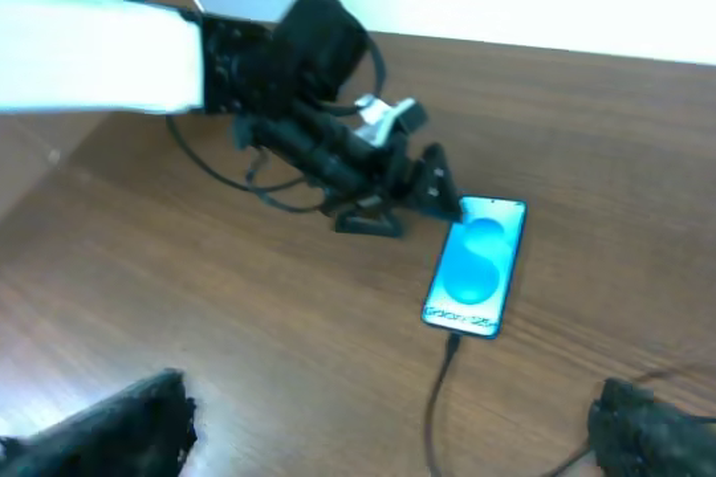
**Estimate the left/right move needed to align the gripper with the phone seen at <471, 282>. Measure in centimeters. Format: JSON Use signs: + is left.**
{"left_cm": -7.4}

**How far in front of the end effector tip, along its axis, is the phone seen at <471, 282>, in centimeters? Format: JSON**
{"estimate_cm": 30.5}

